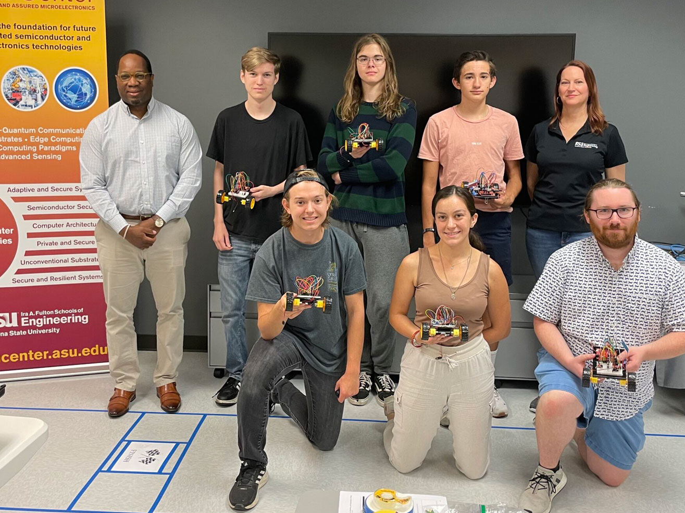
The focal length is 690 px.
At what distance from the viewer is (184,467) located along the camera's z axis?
9.26 feet

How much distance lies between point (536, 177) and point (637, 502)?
5.53ft

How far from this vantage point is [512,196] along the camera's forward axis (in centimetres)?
349

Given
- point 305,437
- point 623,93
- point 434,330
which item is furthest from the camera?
point 623,93

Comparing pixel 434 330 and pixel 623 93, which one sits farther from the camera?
pixel 623 93

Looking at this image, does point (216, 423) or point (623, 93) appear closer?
point (216, 423)

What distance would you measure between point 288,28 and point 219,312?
168 centimetres

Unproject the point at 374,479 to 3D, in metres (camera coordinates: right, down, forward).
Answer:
(0.13, 0.90, 2.77)

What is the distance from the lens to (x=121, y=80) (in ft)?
10.7

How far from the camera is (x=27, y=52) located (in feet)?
11.7

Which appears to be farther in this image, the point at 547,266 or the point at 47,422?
the point at 47,422

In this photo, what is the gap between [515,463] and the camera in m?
2.93

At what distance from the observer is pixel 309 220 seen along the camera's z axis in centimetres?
261

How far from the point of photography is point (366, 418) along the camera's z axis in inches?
132

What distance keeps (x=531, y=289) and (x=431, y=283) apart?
1265mm

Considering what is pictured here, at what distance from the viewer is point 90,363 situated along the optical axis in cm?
386

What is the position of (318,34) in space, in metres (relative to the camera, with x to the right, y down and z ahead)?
(-0.13, -1.23, 3.82)

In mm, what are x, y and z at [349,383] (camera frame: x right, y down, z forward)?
(28, 499, 2714)

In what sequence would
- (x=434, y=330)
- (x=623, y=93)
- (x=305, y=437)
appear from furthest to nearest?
(x=623, y=93) > (x=305, y=437) > (x=434, y=330)

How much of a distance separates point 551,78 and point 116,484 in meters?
2.98

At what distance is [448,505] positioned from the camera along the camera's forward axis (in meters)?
1.51

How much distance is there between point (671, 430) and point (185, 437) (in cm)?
228

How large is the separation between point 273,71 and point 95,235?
1.20 meters
